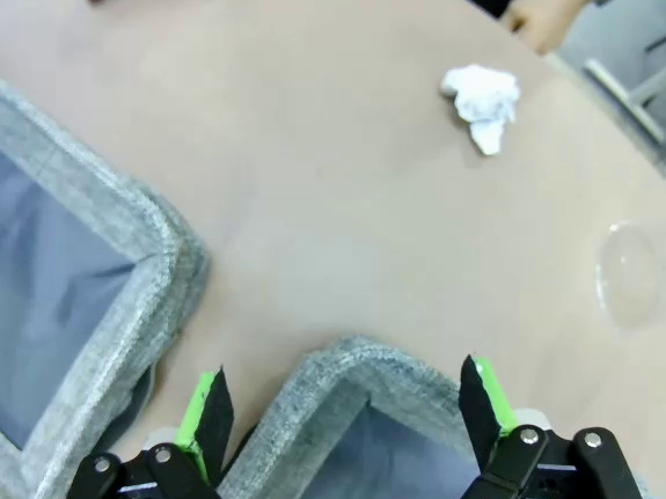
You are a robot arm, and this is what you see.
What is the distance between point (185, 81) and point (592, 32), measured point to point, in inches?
~69.1 in

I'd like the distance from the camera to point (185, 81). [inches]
~10.2 in

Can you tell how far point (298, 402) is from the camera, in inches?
~7.0 in

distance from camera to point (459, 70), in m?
~0.289 m

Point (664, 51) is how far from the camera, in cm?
~116.9 cm

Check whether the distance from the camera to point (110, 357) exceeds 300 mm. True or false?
false

